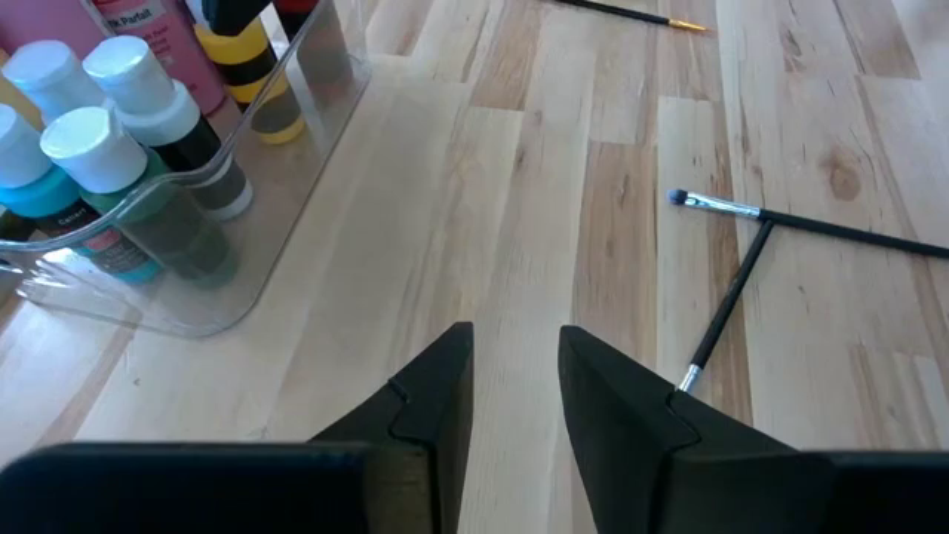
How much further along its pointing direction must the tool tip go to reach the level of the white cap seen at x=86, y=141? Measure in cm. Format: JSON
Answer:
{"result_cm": 8.6}
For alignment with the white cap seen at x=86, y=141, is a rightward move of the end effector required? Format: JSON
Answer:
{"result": false}
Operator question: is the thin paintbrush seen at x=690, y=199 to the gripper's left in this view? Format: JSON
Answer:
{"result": false}
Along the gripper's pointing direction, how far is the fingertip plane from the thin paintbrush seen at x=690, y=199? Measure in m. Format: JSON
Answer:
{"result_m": 0.180}
